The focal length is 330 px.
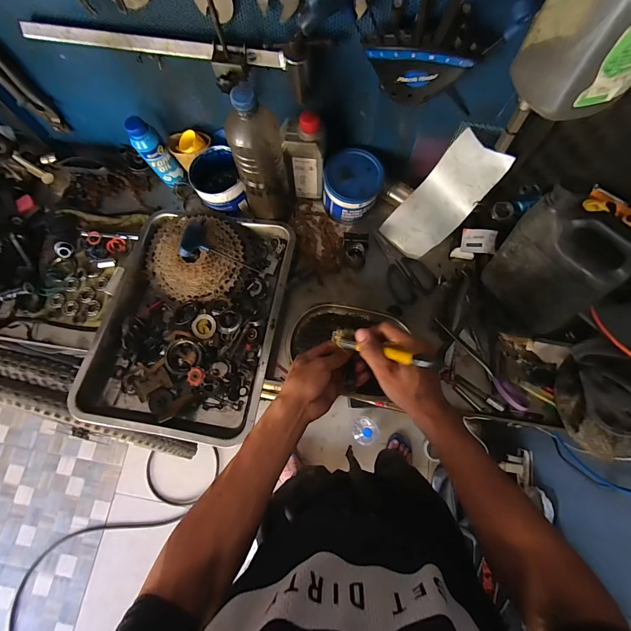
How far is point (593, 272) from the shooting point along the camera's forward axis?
0.382 meters

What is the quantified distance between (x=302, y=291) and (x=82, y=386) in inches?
15.33

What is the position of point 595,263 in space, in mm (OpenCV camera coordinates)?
(316, -59, 378)

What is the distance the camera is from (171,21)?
44.8 cm

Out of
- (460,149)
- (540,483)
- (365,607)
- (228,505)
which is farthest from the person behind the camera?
(540,483)

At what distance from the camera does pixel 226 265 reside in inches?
23.52

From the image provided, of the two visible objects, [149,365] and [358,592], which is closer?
[358,592]

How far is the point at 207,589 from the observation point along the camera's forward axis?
33.4cm

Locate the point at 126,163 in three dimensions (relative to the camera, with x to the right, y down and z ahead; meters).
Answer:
(-0.385, -0.311, 0.682)

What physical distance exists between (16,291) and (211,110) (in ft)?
1.597

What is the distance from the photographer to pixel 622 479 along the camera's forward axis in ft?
2.188

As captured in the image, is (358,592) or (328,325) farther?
(328,325)

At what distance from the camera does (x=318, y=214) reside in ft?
2.180

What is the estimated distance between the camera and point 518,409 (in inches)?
20.95

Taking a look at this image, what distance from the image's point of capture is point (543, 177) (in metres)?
0.563

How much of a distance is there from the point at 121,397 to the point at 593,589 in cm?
63.3

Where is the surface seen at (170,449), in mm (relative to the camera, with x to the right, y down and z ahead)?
(-410, 378, 945)

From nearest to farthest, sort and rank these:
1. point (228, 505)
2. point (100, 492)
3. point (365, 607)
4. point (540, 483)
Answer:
point (365, 607) → point (228, 505) → point (540, 483) → point (100, 492)

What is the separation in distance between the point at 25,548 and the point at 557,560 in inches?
69.35

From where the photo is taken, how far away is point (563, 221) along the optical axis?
1.273 feet

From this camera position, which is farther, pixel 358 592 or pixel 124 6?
pixel 124 6

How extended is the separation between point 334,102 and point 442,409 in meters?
0.476

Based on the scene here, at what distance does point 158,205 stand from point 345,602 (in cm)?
71.6
